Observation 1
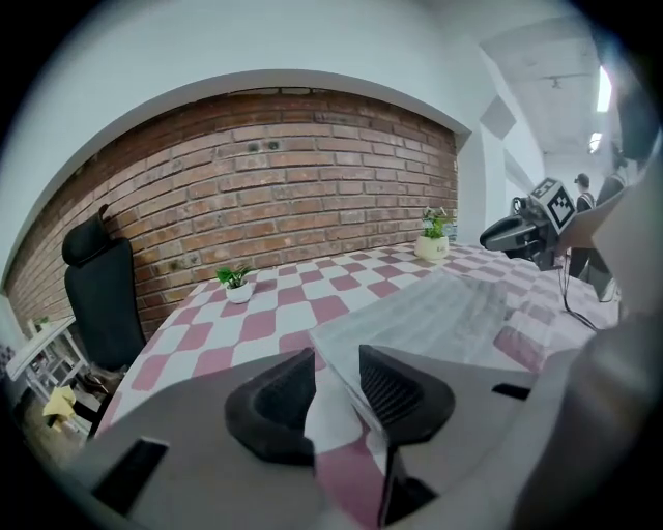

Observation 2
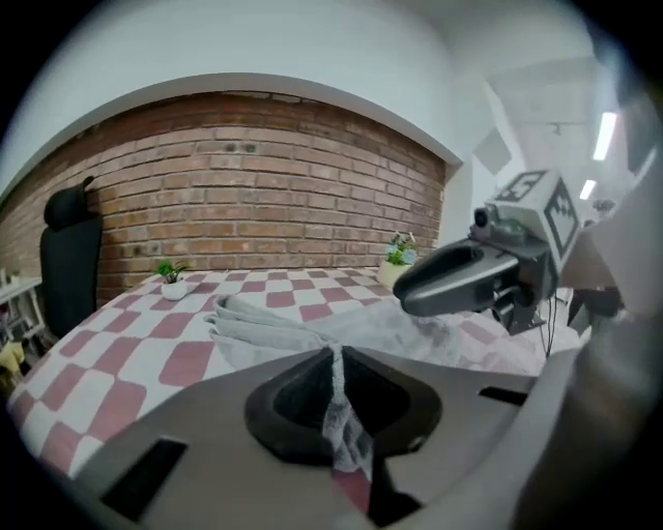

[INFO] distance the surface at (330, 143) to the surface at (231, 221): 48.9 cm
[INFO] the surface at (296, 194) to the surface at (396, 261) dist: 42.6 cm
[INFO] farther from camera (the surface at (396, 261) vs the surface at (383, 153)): The surface at (383, 153)
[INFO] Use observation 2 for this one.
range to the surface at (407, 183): 71.4 cm
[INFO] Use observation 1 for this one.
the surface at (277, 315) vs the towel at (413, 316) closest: The towel at (413, 316)
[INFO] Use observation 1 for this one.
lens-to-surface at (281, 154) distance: 47.1 cm
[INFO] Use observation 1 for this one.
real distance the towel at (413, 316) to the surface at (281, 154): 63.1 cm
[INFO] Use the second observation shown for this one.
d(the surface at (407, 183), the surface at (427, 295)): 81.9 cm
